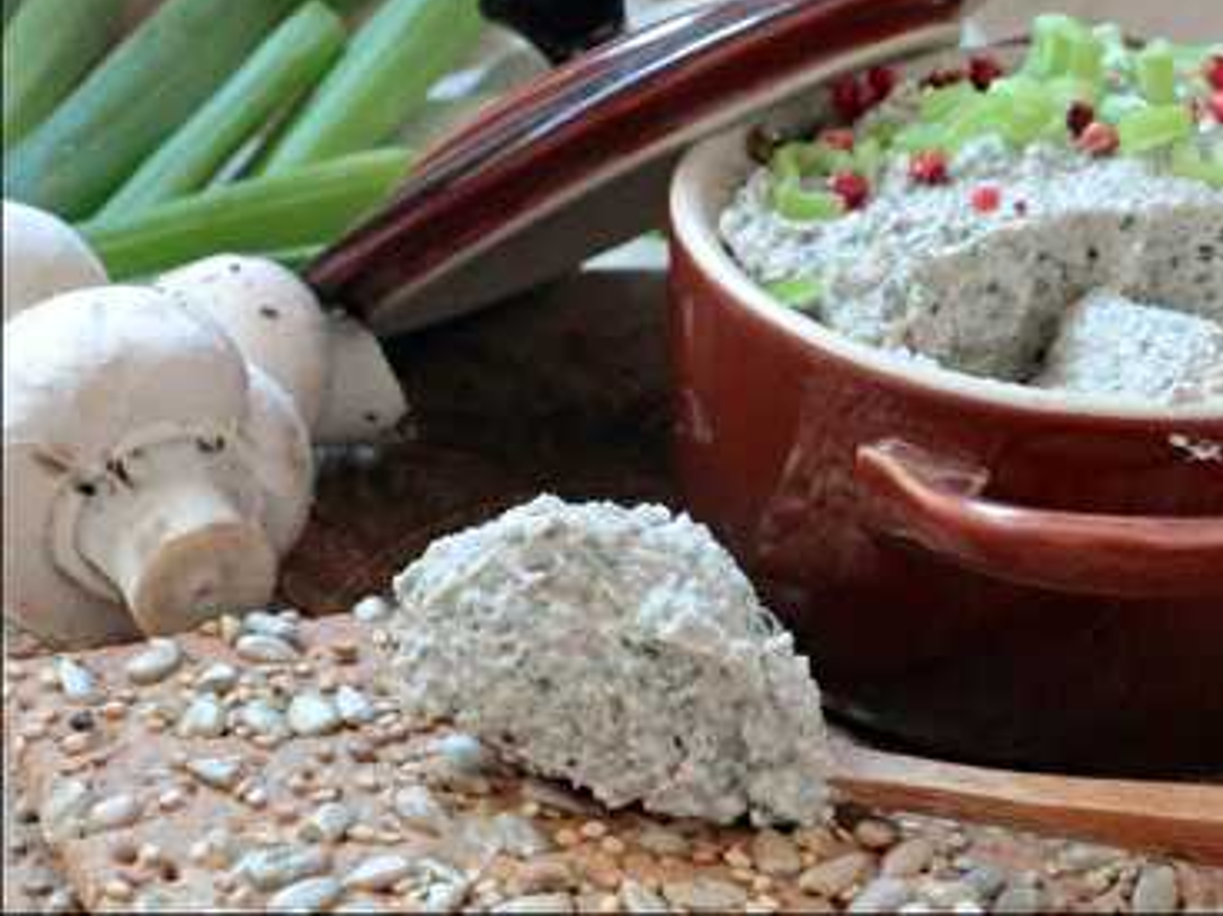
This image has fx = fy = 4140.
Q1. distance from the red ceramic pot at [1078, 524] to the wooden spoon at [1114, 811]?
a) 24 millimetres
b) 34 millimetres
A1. b)

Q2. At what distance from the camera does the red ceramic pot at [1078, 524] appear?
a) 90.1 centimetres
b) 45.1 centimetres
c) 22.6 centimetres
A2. b)

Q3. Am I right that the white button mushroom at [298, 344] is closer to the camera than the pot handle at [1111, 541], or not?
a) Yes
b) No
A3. b)

